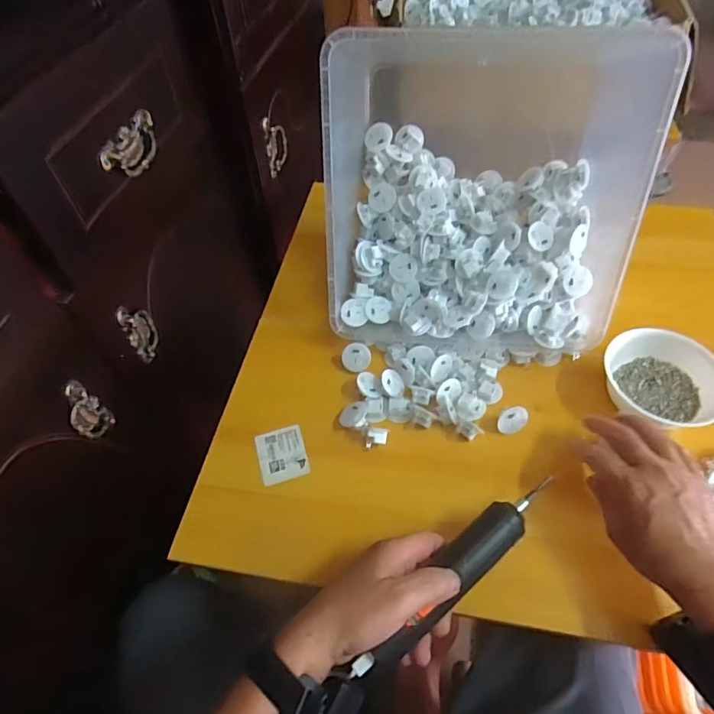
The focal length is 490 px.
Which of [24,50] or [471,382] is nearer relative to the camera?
[24,50]

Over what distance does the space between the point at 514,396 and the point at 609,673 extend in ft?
0.864

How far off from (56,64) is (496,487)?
531 millimetres

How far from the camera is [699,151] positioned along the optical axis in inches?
60.51

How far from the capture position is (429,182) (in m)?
0.550

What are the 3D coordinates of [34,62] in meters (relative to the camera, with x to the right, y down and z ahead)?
(-0.244, -0.223, 0.370)

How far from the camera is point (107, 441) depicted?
0.590 metres

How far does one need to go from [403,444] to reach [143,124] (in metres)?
0.423

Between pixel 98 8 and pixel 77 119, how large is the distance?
0.088 m

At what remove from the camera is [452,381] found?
1.766 ft

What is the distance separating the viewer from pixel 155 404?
663mm

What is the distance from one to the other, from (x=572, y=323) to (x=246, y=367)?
0.372 meters

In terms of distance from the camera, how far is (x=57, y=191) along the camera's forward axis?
1.424ft

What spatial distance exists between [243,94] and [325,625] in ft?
2.004

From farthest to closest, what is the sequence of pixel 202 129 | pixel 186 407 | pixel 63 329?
pixel 186 407 → pixel 202 129 → pixel 63 329

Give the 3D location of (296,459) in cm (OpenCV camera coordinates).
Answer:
(-6.3, 10.8, 51.5)

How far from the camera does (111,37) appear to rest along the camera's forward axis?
0.416 metres

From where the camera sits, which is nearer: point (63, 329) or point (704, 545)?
point (704, 545)

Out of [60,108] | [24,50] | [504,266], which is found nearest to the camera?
[24,50]

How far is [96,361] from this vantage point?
539mm

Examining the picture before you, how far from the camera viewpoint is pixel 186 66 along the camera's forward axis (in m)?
0.561

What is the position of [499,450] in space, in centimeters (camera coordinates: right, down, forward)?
(14.6, 9.6, 50.1)

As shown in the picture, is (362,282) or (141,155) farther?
(362,282)
